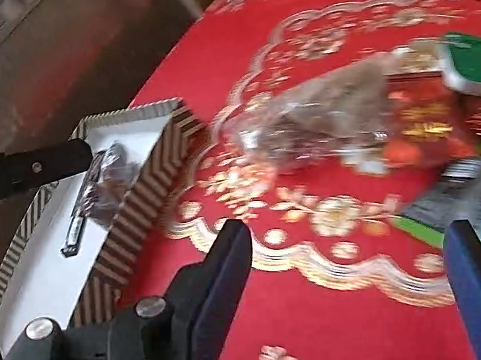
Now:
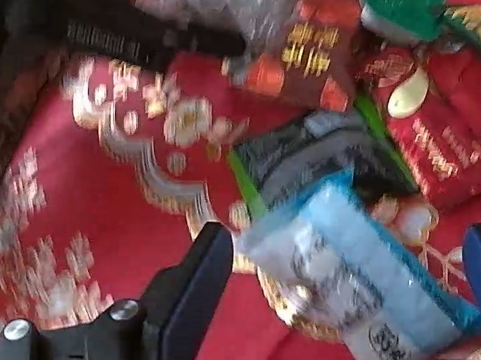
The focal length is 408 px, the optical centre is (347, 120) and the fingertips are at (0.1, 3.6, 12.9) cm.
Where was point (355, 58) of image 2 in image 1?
[461, 116]
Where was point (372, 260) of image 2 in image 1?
out of view
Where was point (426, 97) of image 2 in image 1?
out of view
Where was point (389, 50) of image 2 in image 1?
[478, 103]
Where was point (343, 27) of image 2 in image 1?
[442, 97]
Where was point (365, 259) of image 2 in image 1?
out of view
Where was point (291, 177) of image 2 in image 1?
[470, 210]
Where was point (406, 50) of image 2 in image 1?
out of view
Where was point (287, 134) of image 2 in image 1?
[444, 186]
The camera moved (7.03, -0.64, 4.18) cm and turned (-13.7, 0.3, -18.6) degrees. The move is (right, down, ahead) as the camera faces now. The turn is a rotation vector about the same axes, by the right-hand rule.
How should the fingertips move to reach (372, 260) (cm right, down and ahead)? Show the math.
In image 1: out of view, so can't triangulate
Depth by eye ≈ 11.8 cm
Right of the camera ≈ 0.8 cm
Down from the camera ≈ 4.2 cm
Offset = (right, down, depth) - fingertips = (0.8, 4.2, 11.8) - (0.1, 3.6, 12.9) = (0.7, 0.6, -1.1) cm
Would closing now pinch that exact spot? yes
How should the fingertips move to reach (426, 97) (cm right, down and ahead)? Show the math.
In image 1: out of view, so can't triangulate
Depth by eye ≈ 17.1 cm
Right of the camera = (x - centre x) * depth / focal length = (426 - 347) * 17.1 / 408 = 3.3 cm
Down from the camera = (y - centre y) * depth / focal length = (97 - 120) * 17.1 / 408 = -1.0 cm
Offset = (right, down, depth) - fingertips = (3.3, -1.0, 17.1) - (0.1, 3.6, 12.9) = (3.2, -4.6, 4.2) cm
Would closing now pinch that exact spot? no
